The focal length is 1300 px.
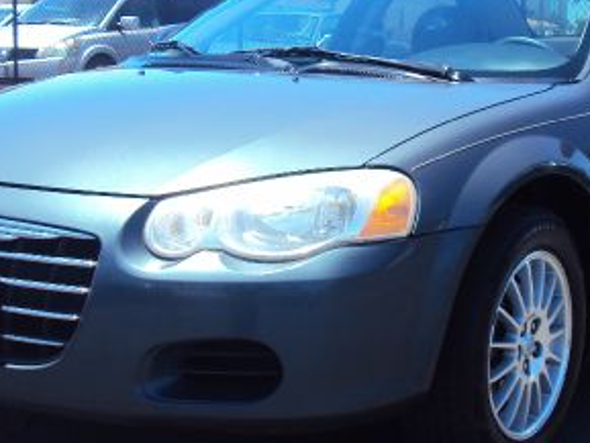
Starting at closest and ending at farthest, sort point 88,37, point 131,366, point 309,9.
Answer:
point 131,366 → point 309,9 → point 88,37

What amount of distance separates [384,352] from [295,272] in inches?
12.3

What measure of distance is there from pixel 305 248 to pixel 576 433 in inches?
58.9

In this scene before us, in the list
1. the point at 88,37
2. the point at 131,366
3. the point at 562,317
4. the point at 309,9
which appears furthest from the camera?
the point at 88,37

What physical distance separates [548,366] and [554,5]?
137 centimetres

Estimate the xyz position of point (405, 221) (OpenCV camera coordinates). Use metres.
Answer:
(0.27, 0.00, 3.23)

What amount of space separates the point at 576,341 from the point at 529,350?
10.0 inches

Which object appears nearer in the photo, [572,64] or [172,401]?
[172,401]

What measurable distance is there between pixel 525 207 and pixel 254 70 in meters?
1.02

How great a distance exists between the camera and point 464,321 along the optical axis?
3416 millimetres

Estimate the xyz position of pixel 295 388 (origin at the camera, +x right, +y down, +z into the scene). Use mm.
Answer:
(0, 402, 3145)

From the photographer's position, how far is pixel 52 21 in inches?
658

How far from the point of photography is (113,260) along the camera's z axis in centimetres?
315

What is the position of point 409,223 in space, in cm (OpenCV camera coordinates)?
(28, 1, 323)

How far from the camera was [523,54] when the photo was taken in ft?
13.8

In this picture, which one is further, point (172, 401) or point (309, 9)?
point (309, 9)

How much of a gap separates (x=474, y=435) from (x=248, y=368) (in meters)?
0.70

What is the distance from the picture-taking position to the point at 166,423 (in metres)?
3.19

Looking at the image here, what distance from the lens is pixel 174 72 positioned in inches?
167

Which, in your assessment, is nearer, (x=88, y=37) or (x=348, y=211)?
(x=348, y=211)

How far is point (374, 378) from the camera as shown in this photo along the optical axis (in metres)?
3.20

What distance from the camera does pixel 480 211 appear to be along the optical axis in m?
3.41

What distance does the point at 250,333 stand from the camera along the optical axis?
10.2ft
